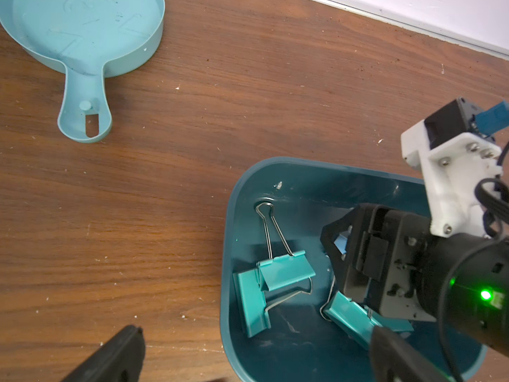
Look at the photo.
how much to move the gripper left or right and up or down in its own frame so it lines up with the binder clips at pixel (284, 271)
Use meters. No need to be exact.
right by 0.03 and down by 0.08
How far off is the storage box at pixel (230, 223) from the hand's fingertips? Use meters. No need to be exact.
0.09
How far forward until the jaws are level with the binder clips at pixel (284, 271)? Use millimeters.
107
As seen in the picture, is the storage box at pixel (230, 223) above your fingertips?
yes
